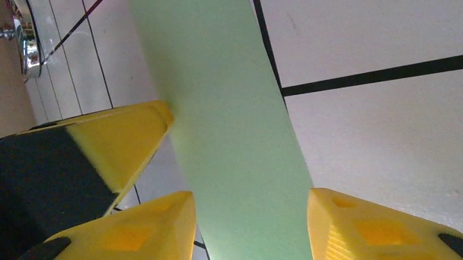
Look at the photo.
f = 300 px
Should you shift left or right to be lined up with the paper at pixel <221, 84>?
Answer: left
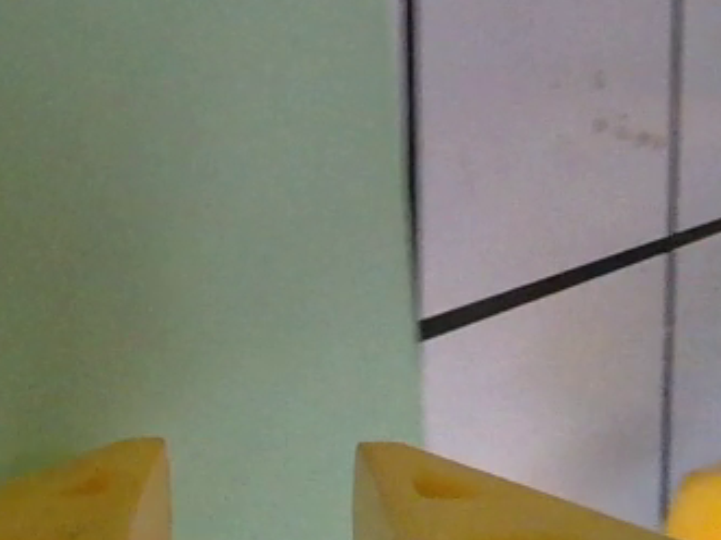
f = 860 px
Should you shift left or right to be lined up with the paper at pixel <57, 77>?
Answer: left
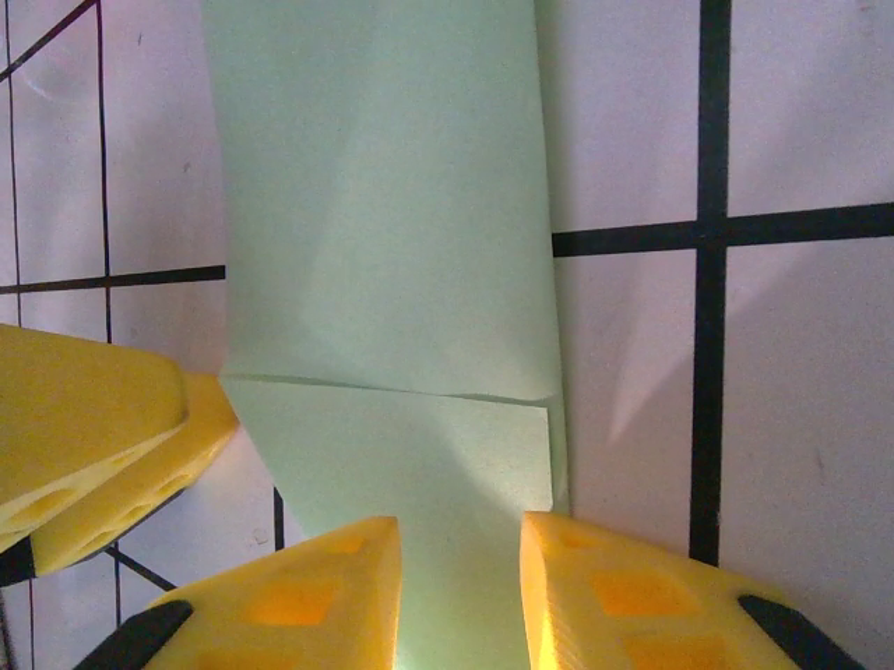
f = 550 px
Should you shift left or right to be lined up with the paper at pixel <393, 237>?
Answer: left
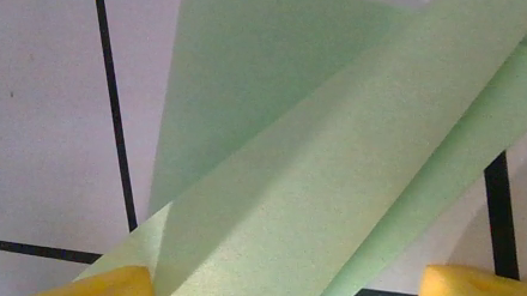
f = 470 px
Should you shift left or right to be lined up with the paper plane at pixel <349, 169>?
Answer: right
